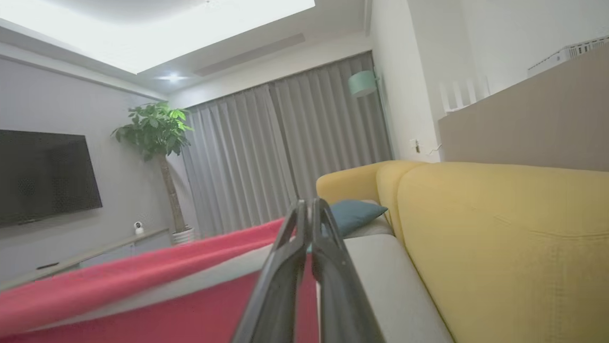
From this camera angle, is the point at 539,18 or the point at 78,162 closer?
the point at 539,18

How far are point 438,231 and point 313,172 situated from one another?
10.187 ft

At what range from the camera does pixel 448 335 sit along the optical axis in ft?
1.902

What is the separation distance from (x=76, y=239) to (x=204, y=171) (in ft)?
6.358

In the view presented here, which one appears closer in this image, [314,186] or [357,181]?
[357,181]

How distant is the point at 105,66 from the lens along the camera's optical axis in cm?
293.2

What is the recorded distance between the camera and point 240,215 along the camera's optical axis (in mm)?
3955

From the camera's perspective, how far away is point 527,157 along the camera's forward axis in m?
0.758

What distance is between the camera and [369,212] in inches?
62.23

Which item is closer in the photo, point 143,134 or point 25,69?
point 25,69

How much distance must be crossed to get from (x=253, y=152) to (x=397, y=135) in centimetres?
205.4

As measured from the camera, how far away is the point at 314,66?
3634mm

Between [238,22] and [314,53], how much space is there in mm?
1169

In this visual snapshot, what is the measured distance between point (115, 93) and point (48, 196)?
5.070 ft

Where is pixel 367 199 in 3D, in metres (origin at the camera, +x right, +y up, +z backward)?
(0.641, -0.281, -2.633)

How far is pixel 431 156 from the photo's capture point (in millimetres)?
1718

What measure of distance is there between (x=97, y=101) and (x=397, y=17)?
3.102m

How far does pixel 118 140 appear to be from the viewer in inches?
117.46

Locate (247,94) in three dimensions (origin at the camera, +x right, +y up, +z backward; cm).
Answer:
(-82.5, 110.7, -386.5)

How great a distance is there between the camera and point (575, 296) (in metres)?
0.263

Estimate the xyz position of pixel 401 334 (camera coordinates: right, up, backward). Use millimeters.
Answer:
(226, -380, -581)

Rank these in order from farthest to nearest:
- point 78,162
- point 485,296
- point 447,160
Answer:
point 78,162
point 447,160
point 485,296

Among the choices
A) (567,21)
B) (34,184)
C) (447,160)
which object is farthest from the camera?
(34,184)
